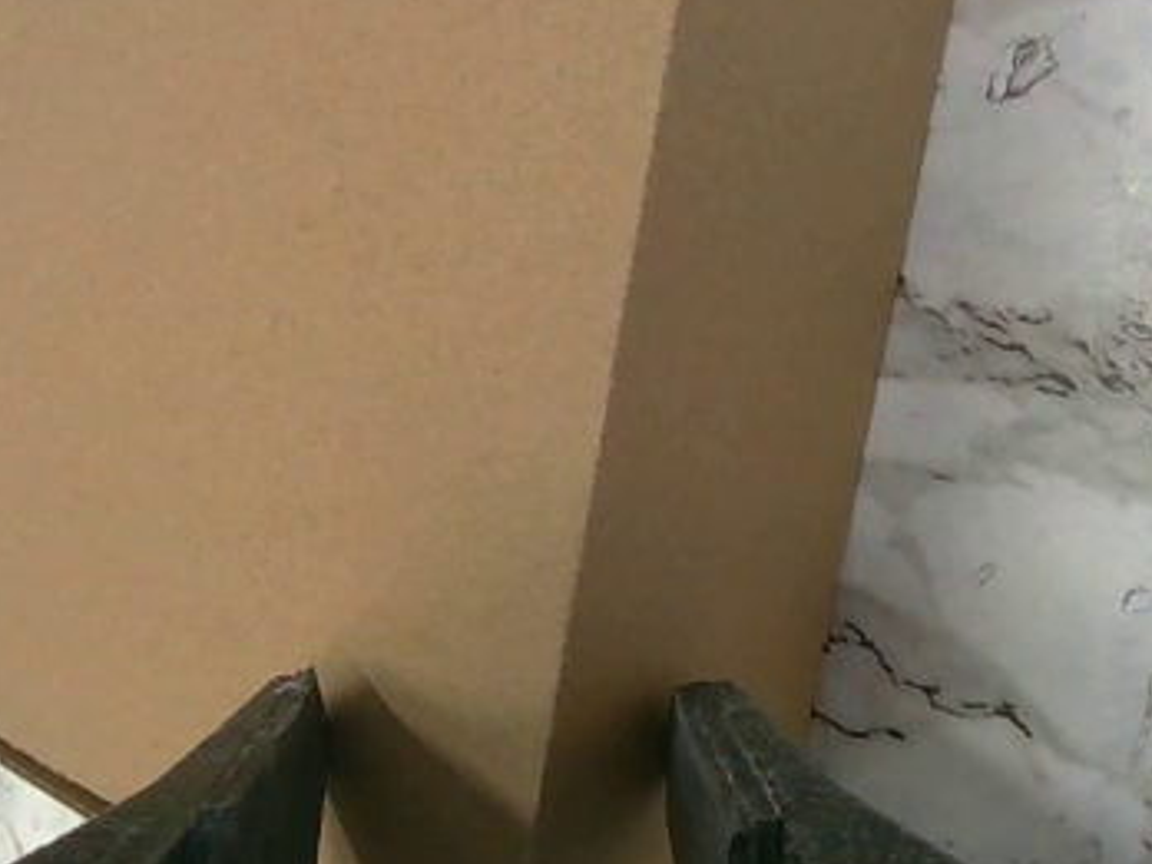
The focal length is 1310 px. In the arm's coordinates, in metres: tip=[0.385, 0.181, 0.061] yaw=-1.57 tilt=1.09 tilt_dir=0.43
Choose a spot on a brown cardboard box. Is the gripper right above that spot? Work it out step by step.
Brown cardboard box: at (375, 153)
Going straight down, the gripper lands at: (502, 702)
Offset right in the picture ≈ -0.007 m
Offset up in the picture ≈ 0.062 m
Picture right, in the arm's axes = (cos(yaw), sin(yaw)) = (cos(-1.57), sin(-1.57)) = (0.001, -1.000)
Picture up, in the arm's axes = (-sin(yaw), cos(yaw)) = (1.000, 0.001)
Move = offset right × picture right + offset up × picture up = -0.007 × (0.001, -1.000) + 0.062 × (1.000, 0.001) = (0.062, 0.007) m
New position = tip + move = (0.385, 0.181) + (0.062, 0.007) = (0.447, 0.188) m
Length of the move = √(0.062² + 0.007²) = 0.062 m
Lined up (within 0.02 m)? 0.062 ≥ 0.02, so no
